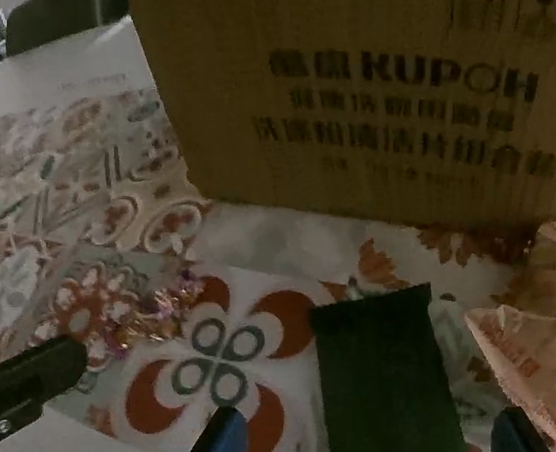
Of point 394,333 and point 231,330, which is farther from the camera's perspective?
point 231,330

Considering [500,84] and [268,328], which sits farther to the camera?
[268,328]

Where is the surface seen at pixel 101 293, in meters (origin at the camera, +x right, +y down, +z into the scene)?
(-0.099, 0.033, 0.227)

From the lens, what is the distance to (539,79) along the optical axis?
0.126m

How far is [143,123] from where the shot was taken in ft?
1.173

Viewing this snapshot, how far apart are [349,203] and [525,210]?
0.275 feet

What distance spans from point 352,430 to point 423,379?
3.2 cm

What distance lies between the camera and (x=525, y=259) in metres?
0.163

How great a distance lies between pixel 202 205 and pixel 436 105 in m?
0.149

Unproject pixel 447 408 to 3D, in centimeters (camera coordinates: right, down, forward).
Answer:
(5.8, 6.3, 13.5)

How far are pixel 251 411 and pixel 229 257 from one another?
3.29 inches

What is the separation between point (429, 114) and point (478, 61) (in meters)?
0.030

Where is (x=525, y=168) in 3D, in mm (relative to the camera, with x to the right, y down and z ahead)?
(97, -26, 154)

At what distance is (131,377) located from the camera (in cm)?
18.6

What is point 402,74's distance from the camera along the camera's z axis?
14.9cm

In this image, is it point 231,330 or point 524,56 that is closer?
point 524,56

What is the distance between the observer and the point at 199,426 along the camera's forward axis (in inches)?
6.36

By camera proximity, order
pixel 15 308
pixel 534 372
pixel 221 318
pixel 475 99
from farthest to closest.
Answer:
pixel 15 308 → pixel 221 318 → pixel 475 99 → pixel 534 372

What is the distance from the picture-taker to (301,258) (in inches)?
8.30

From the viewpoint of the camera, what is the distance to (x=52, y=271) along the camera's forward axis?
0.826 feet

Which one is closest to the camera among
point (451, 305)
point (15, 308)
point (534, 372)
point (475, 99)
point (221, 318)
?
point (534, 372)

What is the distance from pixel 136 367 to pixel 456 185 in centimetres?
16.5

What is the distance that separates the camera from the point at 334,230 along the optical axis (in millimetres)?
219
